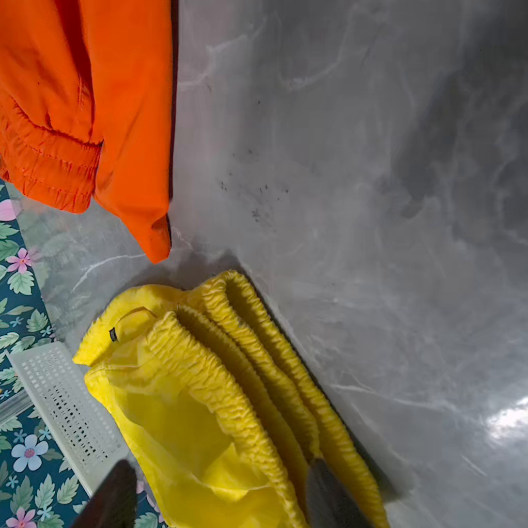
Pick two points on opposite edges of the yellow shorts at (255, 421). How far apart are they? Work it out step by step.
True size ≈ 11.2 cm
Opposite edges: (148, 484), (317, 385)
Apparent size = √((317 - 148)² + (484 - 385)²) = 196 px
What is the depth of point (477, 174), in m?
0.094
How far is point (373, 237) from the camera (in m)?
0.125
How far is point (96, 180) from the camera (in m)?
0.233
